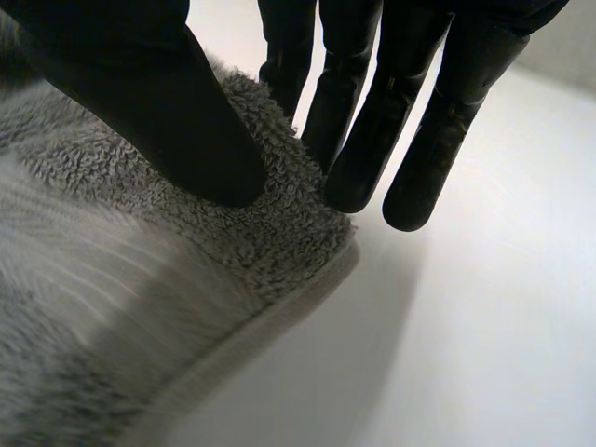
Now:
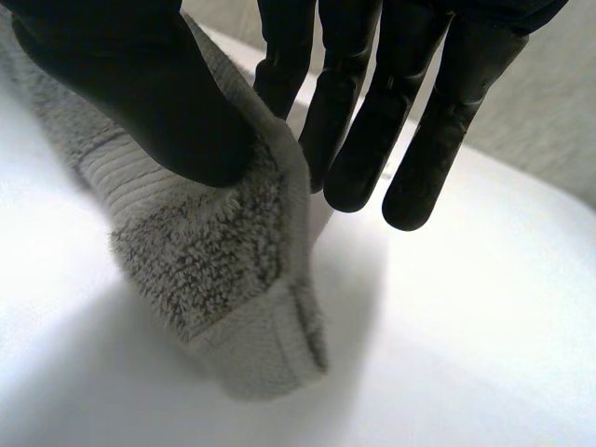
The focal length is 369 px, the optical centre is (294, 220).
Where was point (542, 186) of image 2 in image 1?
out of view
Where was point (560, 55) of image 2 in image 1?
out of view
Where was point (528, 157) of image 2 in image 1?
out of view
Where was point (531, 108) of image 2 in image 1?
out of view
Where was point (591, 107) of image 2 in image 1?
out of view
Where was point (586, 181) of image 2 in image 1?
out of view
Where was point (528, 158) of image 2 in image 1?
out of view
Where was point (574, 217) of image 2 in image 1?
out of view
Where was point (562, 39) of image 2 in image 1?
out of view
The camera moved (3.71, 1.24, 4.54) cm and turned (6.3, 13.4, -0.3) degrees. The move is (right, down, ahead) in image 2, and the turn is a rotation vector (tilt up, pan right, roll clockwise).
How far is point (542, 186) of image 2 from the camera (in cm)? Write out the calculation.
In image 1: out of view, so can't triangulate
Estimated depth: about 58.9 cm
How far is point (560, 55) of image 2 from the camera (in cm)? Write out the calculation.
In image 1: out of view, so can't triangulate
Estimated depth: about 53.5 cm
